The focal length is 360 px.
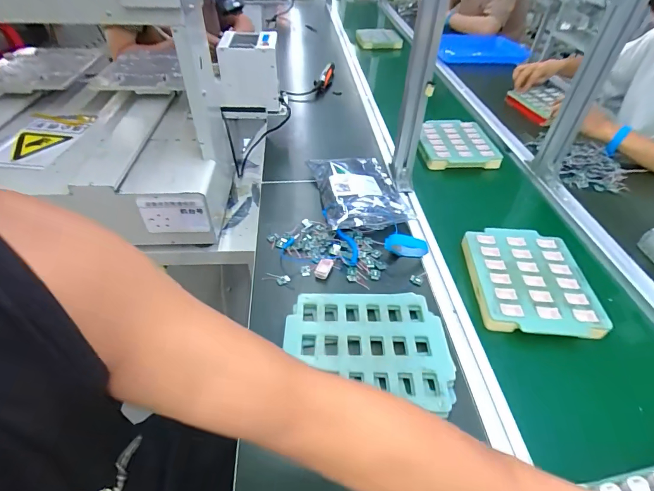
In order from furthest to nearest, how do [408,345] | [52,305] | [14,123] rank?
[14,123] > [408,345] > [52,305]

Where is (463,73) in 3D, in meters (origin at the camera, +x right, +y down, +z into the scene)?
(0.613, -0.775, 1.617)

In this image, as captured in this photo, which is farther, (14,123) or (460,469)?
(14,123)

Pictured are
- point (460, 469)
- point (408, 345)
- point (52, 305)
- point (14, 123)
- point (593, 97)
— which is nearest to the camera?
point (52, 305)

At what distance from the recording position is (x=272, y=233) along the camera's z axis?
0.678m

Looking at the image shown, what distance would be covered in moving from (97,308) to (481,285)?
1.799ft

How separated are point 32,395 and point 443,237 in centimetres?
97.0

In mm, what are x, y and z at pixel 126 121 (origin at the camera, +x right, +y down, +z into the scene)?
(-498, -308, 895)

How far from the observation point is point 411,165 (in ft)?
2.577

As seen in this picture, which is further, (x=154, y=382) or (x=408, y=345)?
(x=408, y=345)

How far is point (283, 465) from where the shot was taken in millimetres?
474

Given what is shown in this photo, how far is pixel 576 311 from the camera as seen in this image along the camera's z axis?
1.833ft

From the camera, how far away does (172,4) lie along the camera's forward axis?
1.834 feet

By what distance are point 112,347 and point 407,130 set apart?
0.699m

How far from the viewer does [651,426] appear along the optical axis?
0.491m

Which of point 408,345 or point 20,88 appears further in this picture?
point 20,88

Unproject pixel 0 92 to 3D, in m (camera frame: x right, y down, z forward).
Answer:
(-0.784, -0.368, 0.863)

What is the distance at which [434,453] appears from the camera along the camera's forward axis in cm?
28.0

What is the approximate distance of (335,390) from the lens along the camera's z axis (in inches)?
11.47

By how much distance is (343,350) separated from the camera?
0.511 meters

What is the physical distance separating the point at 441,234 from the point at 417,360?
1.939 ft

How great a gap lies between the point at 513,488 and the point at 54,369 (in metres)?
0.317

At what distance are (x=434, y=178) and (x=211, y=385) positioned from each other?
2.695 feet
